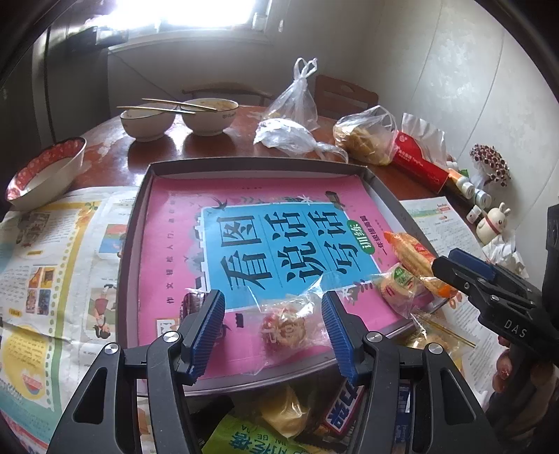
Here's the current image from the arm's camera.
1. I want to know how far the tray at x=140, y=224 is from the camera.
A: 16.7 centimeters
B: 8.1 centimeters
A
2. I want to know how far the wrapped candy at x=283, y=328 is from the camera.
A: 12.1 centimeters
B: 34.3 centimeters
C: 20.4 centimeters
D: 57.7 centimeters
A
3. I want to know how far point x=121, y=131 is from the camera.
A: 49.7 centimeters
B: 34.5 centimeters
B
